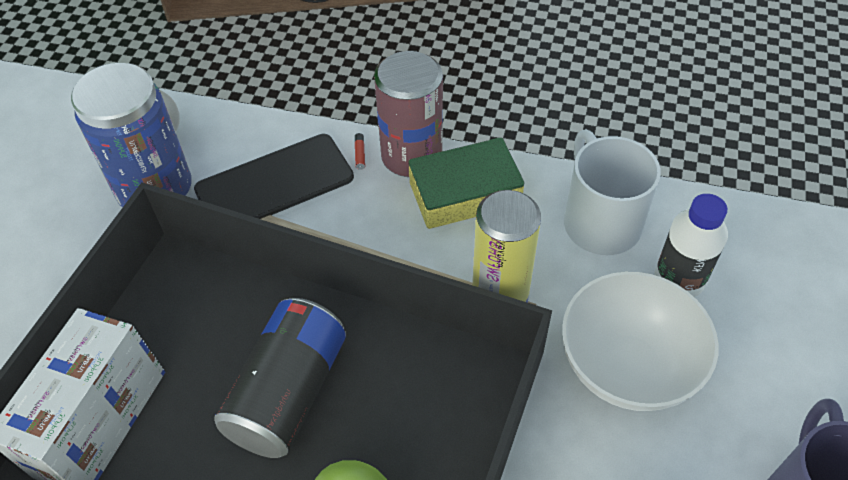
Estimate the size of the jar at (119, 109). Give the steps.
True span: about 11.6 cm
Endpoints: (103, 65), (147, 183)
Span in pixels = sqrt((147 - 103)^2 + (183 - 65)^2) = 126 px
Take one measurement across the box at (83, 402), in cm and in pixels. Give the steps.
True span: about 9.3 cm
Endpoints: (35, 367), (126, 433)
Span in pixels = sqrt((126 - 35)^2 + (433 - 367)^2) = 112 px
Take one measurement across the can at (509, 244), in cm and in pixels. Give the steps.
True span: about 5.0 cm
Endpoints: (475, 239), (535, 248)
Span in pixels = sqrt((535 - 475)^2 + (248 - 239)^2) = 61 px
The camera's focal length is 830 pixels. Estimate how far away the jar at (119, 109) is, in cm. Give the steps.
Distance = focal length * true span / span in pixels = 830 * 11.6 / 126 = 76.4 cm
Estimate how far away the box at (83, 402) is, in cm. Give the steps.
Distance = focal length * true span / span in pixels = 830 * 9.3 / 112 = 68.9 cm
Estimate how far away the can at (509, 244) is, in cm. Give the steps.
Distance = focal length * true span / span in pixels = 830 * 5.0 / 61 = 68.0 cm
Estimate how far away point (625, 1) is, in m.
2.035
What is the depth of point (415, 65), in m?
0.804
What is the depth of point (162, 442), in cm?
70.9
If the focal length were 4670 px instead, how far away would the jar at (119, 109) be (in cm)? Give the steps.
Distance = focal length * true span / span in pixels = 4670 * 11.6 / 126 = 429.9 cm
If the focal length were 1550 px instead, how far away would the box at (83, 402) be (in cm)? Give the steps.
Distance = focal length * true span / span in pixels = 1550 * 9.3 / 112 = 128.7 cm
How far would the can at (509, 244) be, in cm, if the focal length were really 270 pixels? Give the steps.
Distance = focal length * true span / span in pixels = 270 * 5.0 / 61 = 22.1 cm
